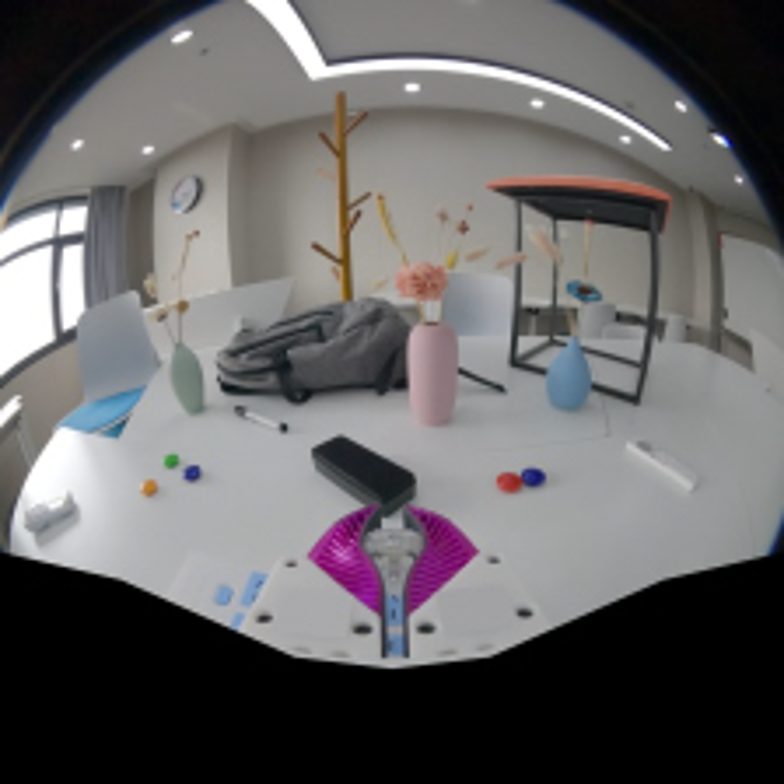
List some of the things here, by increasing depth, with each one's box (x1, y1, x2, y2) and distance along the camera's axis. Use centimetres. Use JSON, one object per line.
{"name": "red ball", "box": [497, 472, 522, 494], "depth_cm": 32.3}
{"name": "blue ball", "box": [522, 469, 546, 486], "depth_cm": 32.8}
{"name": "pink vase", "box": [406, 322, 458, 427], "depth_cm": 43.8}
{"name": "blue vase", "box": [546, 336, 592, 410], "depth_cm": 47.5}
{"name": "green vase", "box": [168, 343, 203, 413], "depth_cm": 50.1}
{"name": "black metal frame stand", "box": [500, 189, 668, 406], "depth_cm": 54.7}
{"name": "gray backpack", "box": [217, 298, 410, 402], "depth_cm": 57.8}

